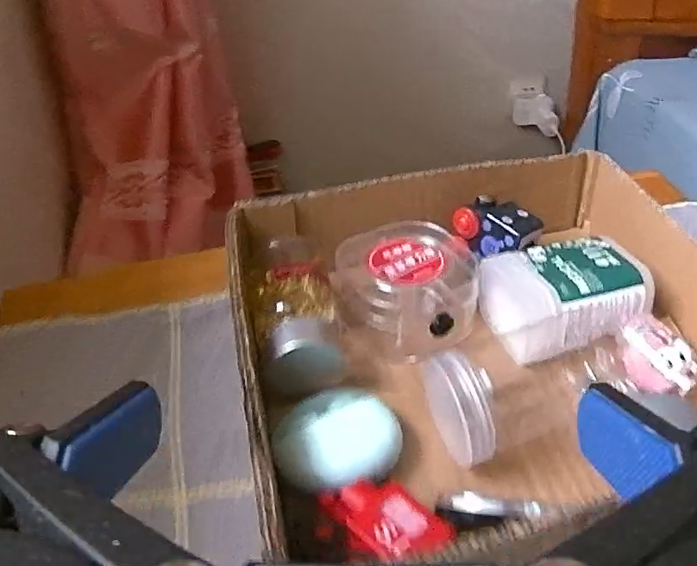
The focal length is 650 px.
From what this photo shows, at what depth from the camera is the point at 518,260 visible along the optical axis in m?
0.347

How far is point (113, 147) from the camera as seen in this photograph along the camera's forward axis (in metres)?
0.822

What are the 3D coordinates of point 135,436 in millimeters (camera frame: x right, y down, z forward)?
(-42, 31, 121)

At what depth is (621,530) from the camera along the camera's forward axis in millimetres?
68

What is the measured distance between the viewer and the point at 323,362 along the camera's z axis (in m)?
0.312

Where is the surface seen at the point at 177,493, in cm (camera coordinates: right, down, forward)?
(-8.6, 10.6, 30.3)

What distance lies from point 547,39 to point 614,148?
12.19 inches

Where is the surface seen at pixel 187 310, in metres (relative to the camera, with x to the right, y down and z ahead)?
(-0.105, 0.018, 0.410)

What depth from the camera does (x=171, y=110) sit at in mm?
811

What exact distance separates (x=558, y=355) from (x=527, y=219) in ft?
0.291

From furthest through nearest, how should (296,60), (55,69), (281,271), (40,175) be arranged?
(296,60)
(55,69)
(40,175)
(281,271)

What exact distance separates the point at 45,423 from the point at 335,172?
100.9 cm

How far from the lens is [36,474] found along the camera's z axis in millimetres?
82

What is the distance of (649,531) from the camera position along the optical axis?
67 millimetres

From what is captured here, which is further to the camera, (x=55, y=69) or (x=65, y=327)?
(x=55, y=69)

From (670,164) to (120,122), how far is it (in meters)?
0.815

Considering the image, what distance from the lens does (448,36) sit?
116.3 centimetres

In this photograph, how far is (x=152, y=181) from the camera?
808 millimetres

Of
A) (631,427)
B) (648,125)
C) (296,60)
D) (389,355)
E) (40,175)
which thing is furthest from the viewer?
(296,60)

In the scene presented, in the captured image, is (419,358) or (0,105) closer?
(419,358)

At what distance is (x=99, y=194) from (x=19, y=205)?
0.625ft

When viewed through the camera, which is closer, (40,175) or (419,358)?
(419,358)

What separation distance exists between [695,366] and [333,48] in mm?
983
